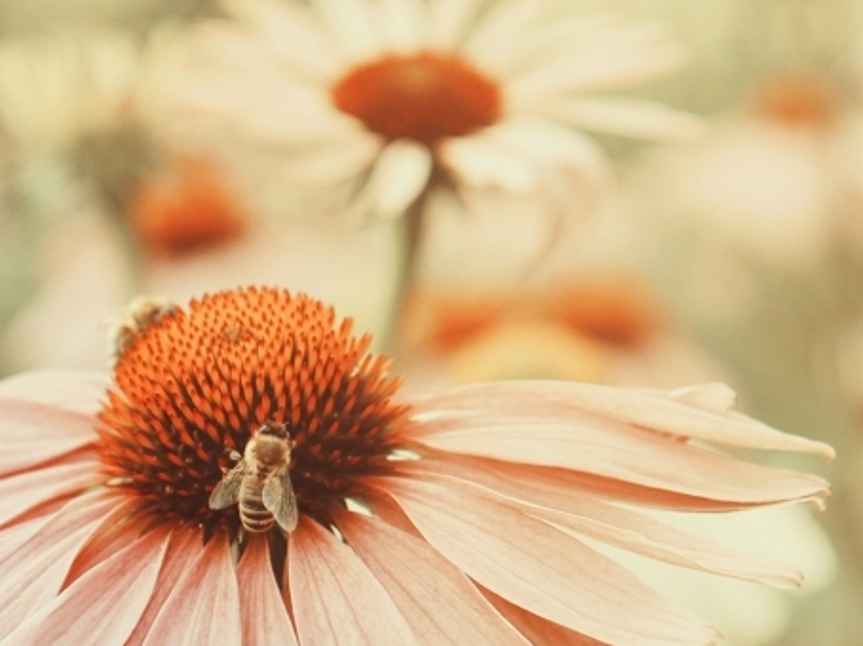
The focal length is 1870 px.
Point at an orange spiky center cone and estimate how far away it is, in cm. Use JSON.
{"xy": [242, 394], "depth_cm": 22.7}
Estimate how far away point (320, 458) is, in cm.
22.0
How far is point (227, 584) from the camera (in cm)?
20.6
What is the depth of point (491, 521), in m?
0.204
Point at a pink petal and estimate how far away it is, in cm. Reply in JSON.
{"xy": [614, 455], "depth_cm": 20.3}
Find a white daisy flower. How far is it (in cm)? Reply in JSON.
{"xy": [428, 80], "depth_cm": 27.1}
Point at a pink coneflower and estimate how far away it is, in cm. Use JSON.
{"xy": [272, 608], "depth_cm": 20.4}
